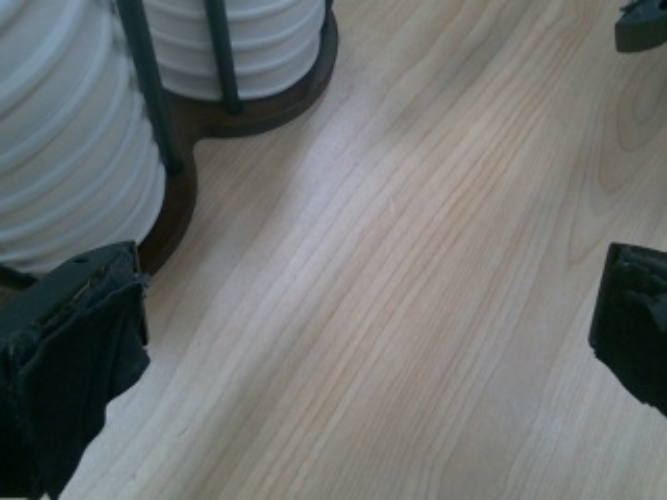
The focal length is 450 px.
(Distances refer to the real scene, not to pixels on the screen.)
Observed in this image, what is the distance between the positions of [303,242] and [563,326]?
115mm

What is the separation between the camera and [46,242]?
0.127 metres

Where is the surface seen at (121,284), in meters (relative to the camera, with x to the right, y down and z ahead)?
(-0.038, 0.006, 0.080)

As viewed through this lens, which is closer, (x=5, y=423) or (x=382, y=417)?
(x=5, y=423)

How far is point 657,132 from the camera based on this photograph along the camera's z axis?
23.8cm

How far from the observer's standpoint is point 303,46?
18.7 centimetres

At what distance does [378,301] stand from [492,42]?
0.526 ft

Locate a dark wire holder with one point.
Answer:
(188,161)

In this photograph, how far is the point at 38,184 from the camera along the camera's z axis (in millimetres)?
108

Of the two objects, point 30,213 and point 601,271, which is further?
point 601,271

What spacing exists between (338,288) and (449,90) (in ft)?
0.393

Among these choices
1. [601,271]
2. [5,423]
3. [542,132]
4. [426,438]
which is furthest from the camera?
[542,132]

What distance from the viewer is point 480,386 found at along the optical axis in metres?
0.177

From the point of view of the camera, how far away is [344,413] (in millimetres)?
166

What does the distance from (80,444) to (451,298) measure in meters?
0.149

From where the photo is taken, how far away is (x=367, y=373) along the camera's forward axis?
0.173 meters

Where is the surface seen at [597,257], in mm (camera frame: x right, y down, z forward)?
(119, 3, 206)

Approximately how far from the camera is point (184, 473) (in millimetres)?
152
